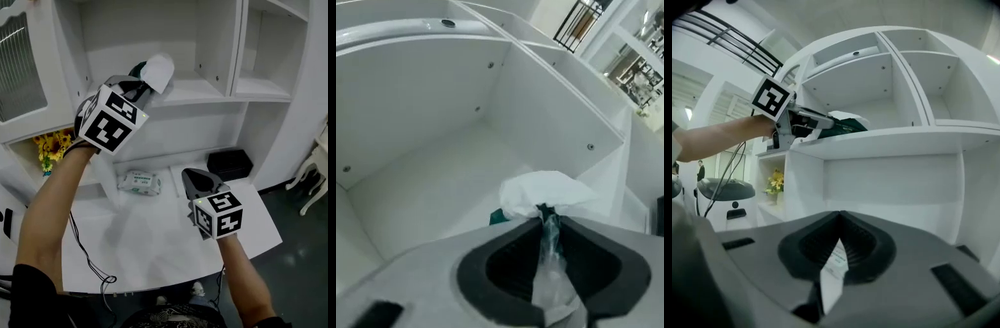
Query: Which one is farther, camera-wise: pixel (533,39) or pixel (535,227)?
Result: pixel (533,39)
Query: Is pixel (520,151) located more distant from the camera compared to pixel (640,114)?
Result: No
Query: Estimate the distance between the camera and pixel (527,159). I need it in centimetres. Roughly is fine. Number only.
Result: 41
Query: I want to know how far pixel (568,160) is from the camera. I need it in centimetres. Roughly is fine. Number only.
Result: 31
Query: pixel (562,150) further than 20 cm from cam
Result: Yes
